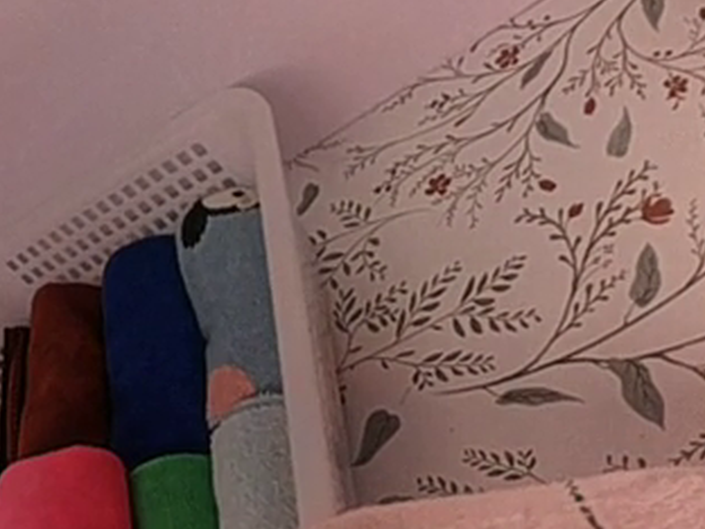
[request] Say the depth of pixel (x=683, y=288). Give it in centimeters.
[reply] 32.7 centimeters
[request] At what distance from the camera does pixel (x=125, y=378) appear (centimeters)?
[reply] 40.5 centimeters
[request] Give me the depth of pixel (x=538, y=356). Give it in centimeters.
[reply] 35.1 centimeters
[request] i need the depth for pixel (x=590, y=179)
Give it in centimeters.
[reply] 38.0 centimeters
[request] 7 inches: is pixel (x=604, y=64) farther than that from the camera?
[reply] yep
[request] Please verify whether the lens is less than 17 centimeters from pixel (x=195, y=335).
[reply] nope
